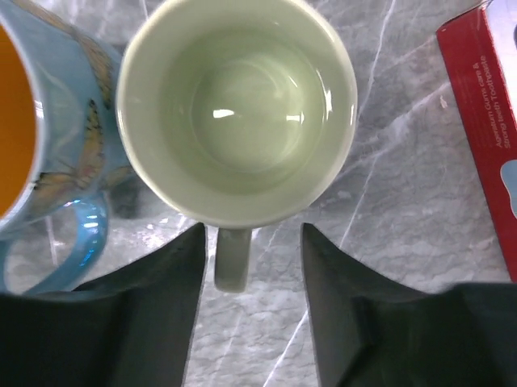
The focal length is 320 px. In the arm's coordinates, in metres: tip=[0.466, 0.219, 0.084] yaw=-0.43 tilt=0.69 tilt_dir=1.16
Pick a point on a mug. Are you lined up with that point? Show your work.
Mug: at (236, 97)
Where the gripper would land if lowered straight down: (253, 231)
Error right in the picture ≈ -0.013 m
Error up in the picture ≈ 0.068 m
Picture right, in the arm's axes = (cos(yaw), sin(yaw)) = (cos(-0.43), sin(-0.43)) = (0.909, -0.417)
Picture up, in the arm's axes = (-sin(yaw), cos(yaw)) = (0.417, 0.909)
Move = error right × picture right + error up × picture up = -0.013 × (0.909, -0.417) + 0.068 × (0.417, 0.909) = (0.017, 0.067) m
Target = tip + move = (0.466, 0.219) + (0.017, 0.067) = (0.483, 0.286) m
Distance to move = √(0.017² + 0.067²) = 0.069 m
Lined up (within 0.02 m)? 0.069 ≥ 0.02, so no
